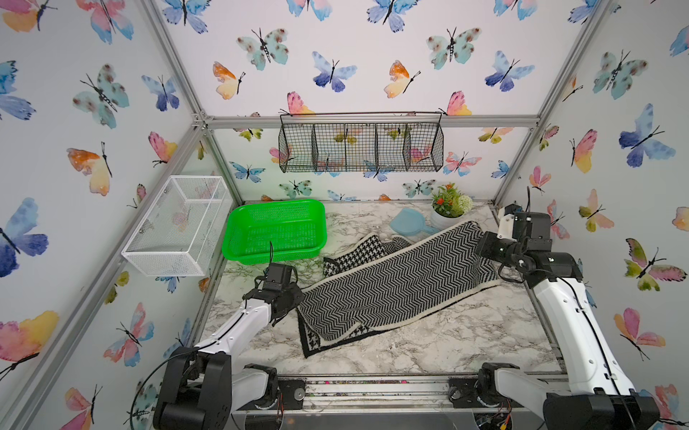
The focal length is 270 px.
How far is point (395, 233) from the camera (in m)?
1.113
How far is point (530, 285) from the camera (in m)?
0.518
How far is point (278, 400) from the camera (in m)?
0.737
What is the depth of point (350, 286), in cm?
92.0
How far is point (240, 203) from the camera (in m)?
1.247
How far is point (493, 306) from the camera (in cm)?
92.2
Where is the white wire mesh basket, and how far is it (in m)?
(184, 220), 0.779 m
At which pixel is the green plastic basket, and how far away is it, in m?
(258, 232), 1.123 m
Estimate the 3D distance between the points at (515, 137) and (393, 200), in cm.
53.5
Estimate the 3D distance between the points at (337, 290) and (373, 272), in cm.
13.7
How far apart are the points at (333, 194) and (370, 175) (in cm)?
20.0
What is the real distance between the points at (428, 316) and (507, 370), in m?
0.267
